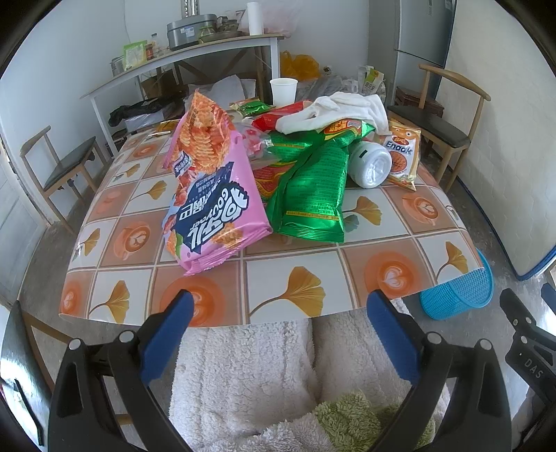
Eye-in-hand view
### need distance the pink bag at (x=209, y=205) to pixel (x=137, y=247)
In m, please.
0.130

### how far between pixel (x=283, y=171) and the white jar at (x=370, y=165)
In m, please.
0.112

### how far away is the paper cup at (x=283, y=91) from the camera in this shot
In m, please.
0.456

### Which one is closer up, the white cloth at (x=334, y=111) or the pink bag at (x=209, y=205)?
pink bag

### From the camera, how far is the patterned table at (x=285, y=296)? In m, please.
0.181

